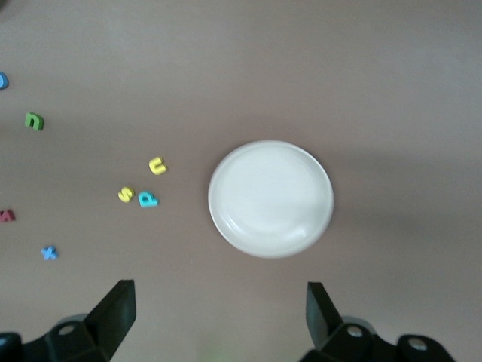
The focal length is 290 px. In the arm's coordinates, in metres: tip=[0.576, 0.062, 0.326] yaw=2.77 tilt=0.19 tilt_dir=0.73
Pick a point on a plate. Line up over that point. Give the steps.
Plate: pixel (269, 195)
Going straight down, the gripper lands at: (251, 163)
Error right in the picture ≈ 0.031 m
Error up in the picture ≈ -0.055 m
Picture right, in the arm's axes = (cos(yaw), sin(yaw)) = (cos(2.77), sin(2.77)) = (-0.932, 0.363)
Picture up, in the arm's axes = (-sin(yaw), cos(yaw)) = (-0.363, -0.932)
Move = error right × picture right + error up × picture up = 0.031 × (-0.932, 0.363) + (-0.055) × (-0.363, -0.932) = (-0.009, 0.063) m
Goal = tip + move = (0.576, 0.062) + (-0.009, 0.063) = (0.567, 0.125) m
Distance to move = √((-0.009)² + 0.063²) = 0.064 m
Lined up to begin with (within 0.02 m)? 0.064 ≥ 0.02, so no
